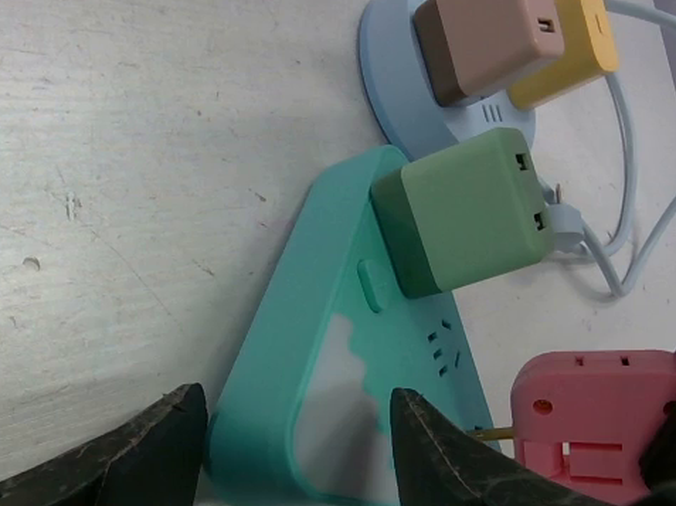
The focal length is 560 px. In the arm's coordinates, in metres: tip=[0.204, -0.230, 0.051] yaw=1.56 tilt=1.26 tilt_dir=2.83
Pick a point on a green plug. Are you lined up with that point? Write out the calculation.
Green plug: at (461, 211)
Spot straight below the gripper: (296, 400)
Gap right in the image ≈ 0.037 m
Gap up in the image ≈ 0.056 m
Image right, in the arm's axes = (cos(yaw), sin(yaw)) = (cos(1.56), sin(1.56)) = (0.011, 1.000)
Image up, in the arm's axes = (-sin(yaw), cos(yaw)) = (-1.000, 0.011)
Move = gap right × image right + gap up × image up = 0.037 × (0.011, 1.000) + 0.056 × (-1.000, 0.011) = (-0.056, 0.038) m
Target = tip + move = (0.204, -0.230) + (-0.056, 0.038) = (0.148, -0.192) m
Length of the move = √((-0.056)² + 0.038²) = 0.068 m
Lined up (within 0.02 m)? 0.068 ≥ 0.02, so no
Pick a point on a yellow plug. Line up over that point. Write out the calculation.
Yellow plug: at (590, 50)
Spot straight below the gripper: (296, 400)
Gap right in the image ≈ 0.123 m
Gap up in the image ≈ 0.158 m
Image right, in the arm's axes = (cos(yaw), sin(yaw)) = (cos(1.56), sin(1.56)) = (0.011, 1.000)
Image up, in the arm's axes = (-sin(yaw), cos(yaw)) = (-1.000, 0.011)
Move = gap right × image right + gap up × image up = 0.123 × (0.011, 1.000) + 0.158 × (-1.000, 0.011) = (-0.157, 0.125) m
Target = tip + move = (0.204, -0.230) + (-0.157, 0.125) = (0.047, -0.105) m
Length of the move = √((-0.157)² + 0.125²) = 0.201 m
Lined up already (within 0.02 m)? 0.201 ≥ 0.02, so no
